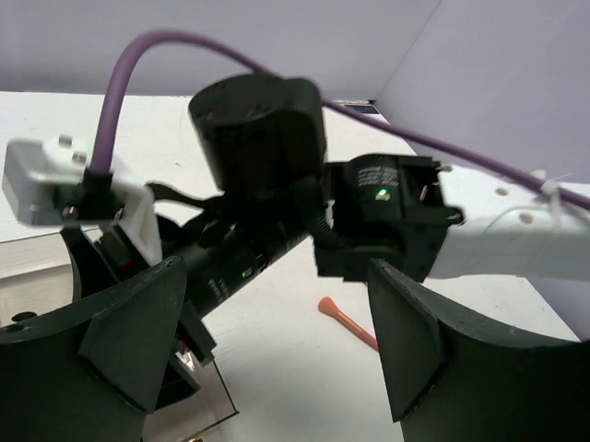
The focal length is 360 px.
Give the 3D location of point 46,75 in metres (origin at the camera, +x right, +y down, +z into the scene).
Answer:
(-0.376, -0.233, 0.558)

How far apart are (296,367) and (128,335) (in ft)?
1.187

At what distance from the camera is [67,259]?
0.403 metres

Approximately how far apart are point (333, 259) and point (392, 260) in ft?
0.114

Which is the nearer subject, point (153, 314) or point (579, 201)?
point (153, 314)

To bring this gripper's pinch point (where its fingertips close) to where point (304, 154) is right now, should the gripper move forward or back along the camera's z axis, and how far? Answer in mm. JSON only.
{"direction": "forward", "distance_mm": 43}

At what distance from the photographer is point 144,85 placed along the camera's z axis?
649mm

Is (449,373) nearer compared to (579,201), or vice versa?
(449,373)

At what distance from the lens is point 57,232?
41.8 centimetres

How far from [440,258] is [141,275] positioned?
0.174 m

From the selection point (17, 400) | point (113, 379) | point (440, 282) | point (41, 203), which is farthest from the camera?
point (440, 282)

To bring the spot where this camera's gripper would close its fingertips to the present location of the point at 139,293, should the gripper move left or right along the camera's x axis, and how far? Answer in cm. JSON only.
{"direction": "left", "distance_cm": 3.8}

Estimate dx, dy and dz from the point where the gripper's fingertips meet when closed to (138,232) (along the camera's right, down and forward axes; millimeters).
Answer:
(-67, -13, 26)

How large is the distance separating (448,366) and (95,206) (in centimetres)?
14.5

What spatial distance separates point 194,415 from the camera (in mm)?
356

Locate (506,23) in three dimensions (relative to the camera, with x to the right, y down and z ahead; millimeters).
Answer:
(445, -410, 728)

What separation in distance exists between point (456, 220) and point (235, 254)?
0.131 m

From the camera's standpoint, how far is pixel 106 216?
0.525 feet

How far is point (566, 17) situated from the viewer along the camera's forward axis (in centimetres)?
65.2

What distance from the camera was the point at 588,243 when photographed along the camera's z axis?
0.693 feet

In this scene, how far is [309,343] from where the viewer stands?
0.453m

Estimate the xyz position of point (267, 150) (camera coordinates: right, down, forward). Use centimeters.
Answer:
(-1.1, -3.9, 18.8)

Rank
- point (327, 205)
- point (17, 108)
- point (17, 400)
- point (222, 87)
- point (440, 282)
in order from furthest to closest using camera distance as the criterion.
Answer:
point (440, 282)
point (17, 108)
point (327, 205)
point (222, 87)
point (17, 400)

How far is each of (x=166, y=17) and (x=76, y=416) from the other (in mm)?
641

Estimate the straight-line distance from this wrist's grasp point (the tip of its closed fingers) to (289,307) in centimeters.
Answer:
33.9

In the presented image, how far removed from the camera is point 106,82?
24.13 inches

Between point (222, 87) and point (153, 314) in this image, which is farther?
point (222, 87)
